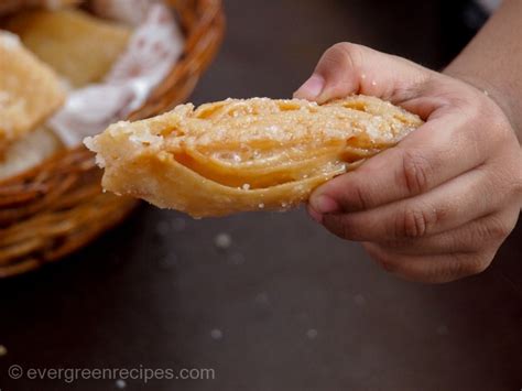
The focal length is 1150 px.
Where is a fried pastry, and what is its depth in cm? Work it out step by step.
Pixel: (243, 152)
Opposite edges: (105, 169), (422, 122)
Span in the image = √((422 - 105)² + (169 - 122)²) = 320 px
Physical span ≈ 9.7 cm
Depth = focal length · physical span / span in the image = 1150 · 9.7 / 320 = 34.9 cm
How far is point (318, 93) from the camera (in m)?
0.38
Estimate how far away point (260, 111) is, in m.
0.35
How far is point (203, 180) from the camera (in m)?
0.34
